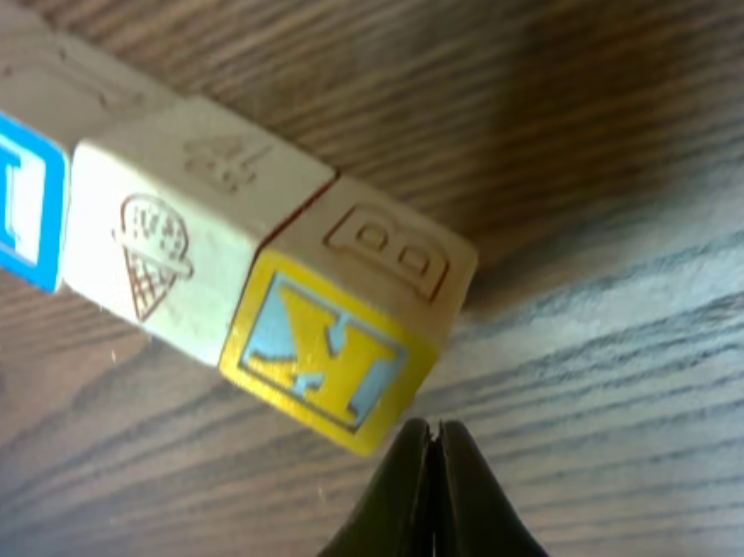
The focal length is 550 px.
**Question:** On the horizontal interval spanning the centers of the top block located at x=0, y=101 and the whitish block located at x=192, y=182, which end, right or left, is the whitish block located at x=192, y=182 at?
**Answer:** right

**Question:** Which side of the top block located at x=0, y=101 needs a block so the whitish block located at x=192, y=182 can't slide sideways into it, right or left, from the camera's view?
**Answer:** right

